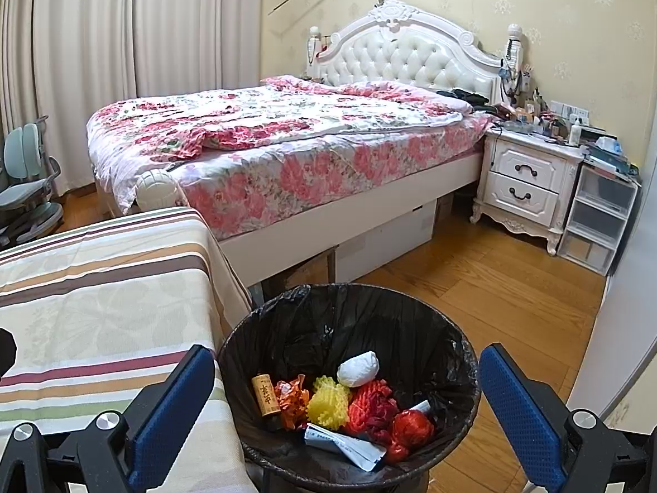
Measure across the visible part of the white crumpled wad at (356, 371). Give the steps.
Actual size ~ 5.6 cm
Opposite edges: (337, 380), (378, 361)
Size in the image = sqrt((378 - 337)**2 + (380 - 361)**2) = 45 px
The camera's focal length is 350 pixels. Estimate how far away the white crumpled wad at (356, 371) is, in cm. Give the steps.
Depth = focal length * actual size / size in the image = 350 * 5.6 / 45 = 43.6 cm
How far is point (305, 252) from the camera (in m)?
1.074
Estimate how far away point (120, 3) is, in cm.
172.3
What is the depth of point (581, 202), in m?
1.413
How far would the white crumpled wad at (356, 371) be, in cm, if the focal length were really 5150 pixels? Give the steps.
Depth = focal length * actual size / size in the image = 5150 * 5.6 / 45 = 640.9 cm
